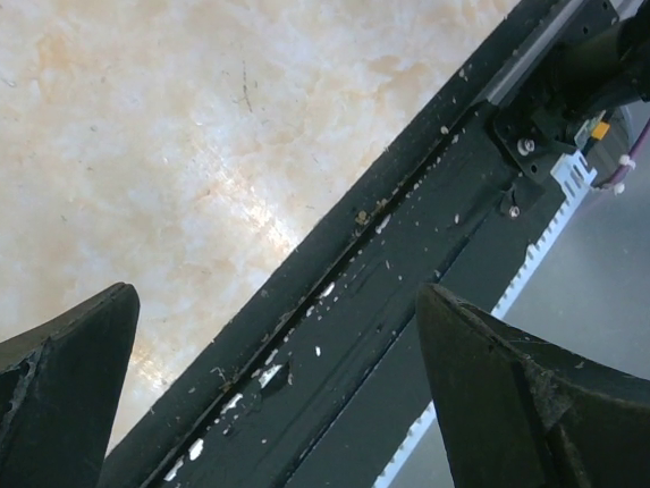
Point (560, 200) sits 43 centimeters from the camera.
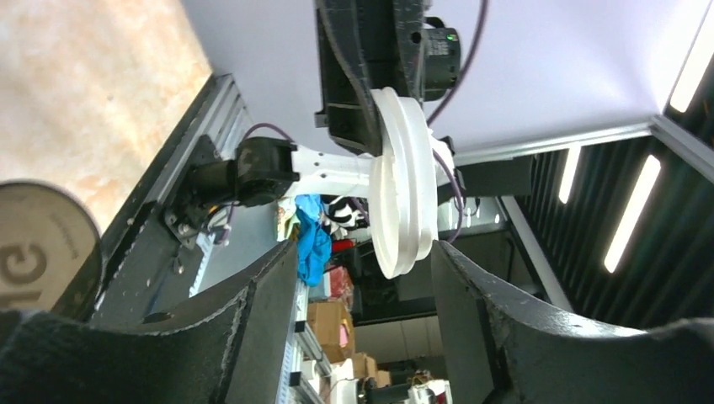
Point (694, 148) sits 73 centimeters from the camera.
